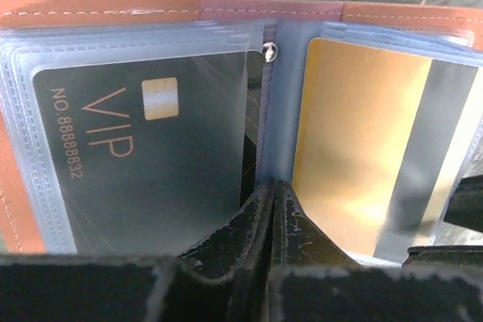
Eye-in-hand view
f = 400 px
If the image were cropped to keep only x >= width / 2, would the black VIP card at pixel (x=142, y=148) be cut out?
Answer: Yes.
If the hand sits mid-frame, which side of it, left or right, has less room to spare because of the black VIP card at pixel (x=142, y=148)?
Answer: Left.
